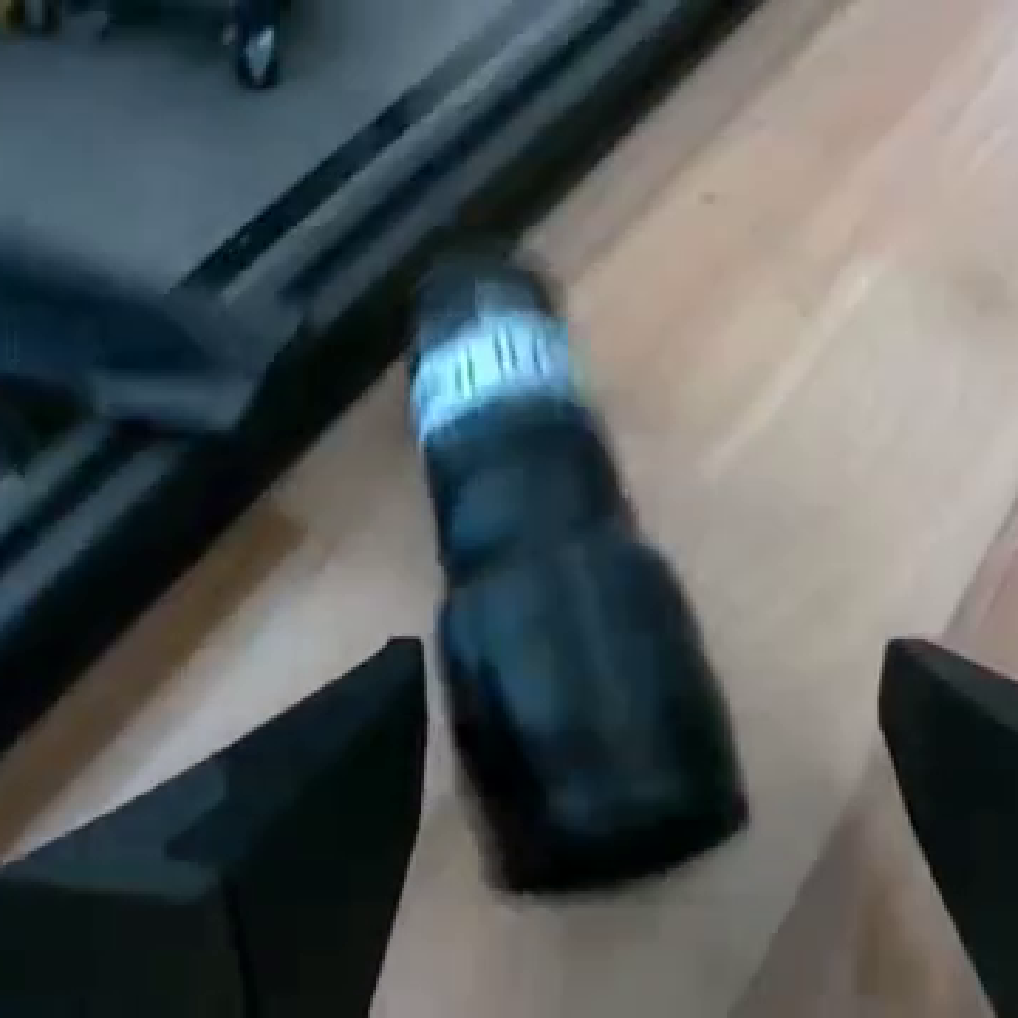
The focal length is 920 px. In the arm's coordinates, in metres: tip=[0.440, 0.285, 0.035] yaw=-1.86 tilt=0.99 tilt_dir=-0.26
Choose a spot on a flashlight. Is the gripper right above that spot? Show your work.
Flashlight: pixel (547, 612)
Spot straight below the gripper: (660, 676)
Gap right in the image: about -0.013 m
Gap up in the image: about 0.004 m
Image right, in the arm's axes = (cos(yaw), sin(yaw)) = (cos(-1.86), sin(-1.86)) = (-0.285, -0.958)
Image up, in the arm's axes = (-sin(yaw), cos(yaw)) = (0.958, -0.285)
Move = gap right * image right + gap up * image up = -0.013 * (-0.285, -0.958) + 0.004 * (0.958, -0.285) = (0.008, 0.011) m
Target = tip + move = (0.440, 0.285) + (0.008, 0.011) = (0.448, 0.296) m
Length of the move = sqrt(0.008^2 + 0.011^2) = 0.014 m
Lined up (within 0.02 m)? 0.014 < 0.02, so yes
